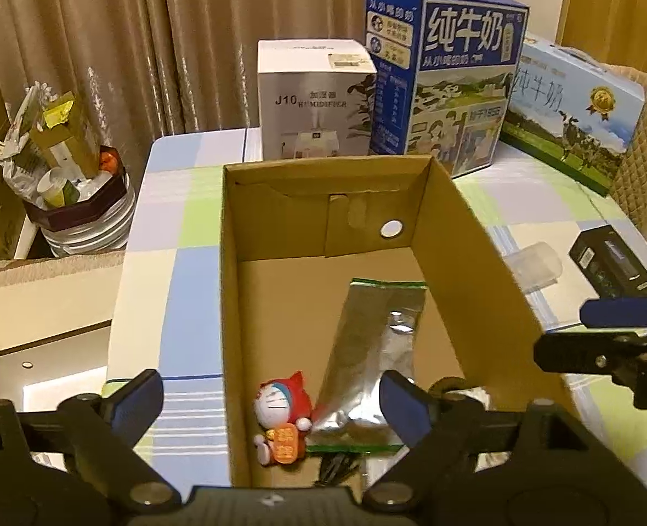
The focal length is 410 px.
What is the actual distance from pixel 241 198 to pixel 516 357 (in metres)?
0.286

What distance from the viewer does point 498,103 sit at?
1.761ft

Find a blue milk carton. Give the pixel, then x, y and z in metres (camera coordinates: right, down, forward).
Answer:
[444,72], at (0.151, -0.228, 0.441)

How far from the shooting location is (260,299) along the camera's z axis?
1.381ft

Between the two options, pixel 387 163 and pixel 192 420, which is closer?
pixel 192 420

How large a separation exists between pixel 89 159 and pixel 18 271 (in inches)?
13.38

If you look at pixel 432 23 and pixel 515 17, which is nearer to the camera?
pixel 432 23

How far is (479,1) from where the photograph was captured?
39.4cm

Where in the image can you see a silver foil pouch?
(374,363)

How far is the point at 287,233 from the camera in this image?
0.434 metres

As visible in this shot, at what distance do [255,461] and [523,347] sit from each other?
226mm

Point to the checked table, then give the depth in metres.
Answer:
(194, 214), 0.508 metres

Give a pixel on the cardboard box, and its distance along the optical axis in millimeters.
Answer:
(475, 242), 336 millimeters

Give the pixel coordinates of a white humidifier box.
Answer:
(313,100)

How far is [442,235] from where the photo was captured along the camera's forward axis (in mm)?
396

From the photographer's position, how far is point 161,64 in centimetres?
125.6

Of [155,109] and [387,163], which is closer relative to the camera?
[387,163]

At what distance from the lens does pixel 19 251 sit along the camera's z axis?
0.890 meters

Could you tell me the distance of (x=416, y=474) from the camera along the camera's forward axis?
67mm

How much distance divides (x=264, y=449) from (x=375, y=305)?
0.165 meters

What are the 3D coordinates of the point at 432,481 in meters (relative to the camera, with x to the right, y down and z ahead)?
(0.021, 0.039, 0.064)

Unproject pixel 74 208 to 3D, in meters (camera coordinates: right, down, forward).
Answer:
(-0.611, -0.142, 0.872)
